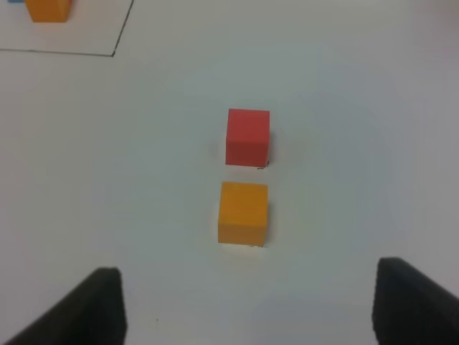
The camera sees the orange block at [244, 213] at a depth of 365 mm.
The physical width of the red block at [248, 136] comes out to 40 mm.
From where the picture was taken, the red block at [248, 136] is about 410 mm away.
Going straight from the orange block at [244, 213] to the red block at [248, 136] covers 82 mm.
